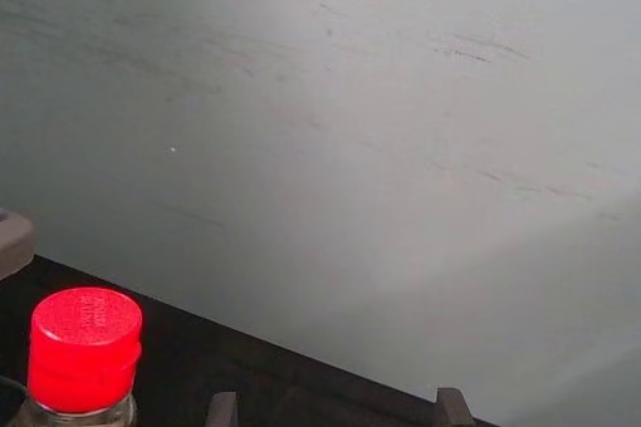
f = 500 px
Judging by the image, how wide do you think the red cap is? Answer in a sentence. The span of the red cap from edge to edge is 3 cm.
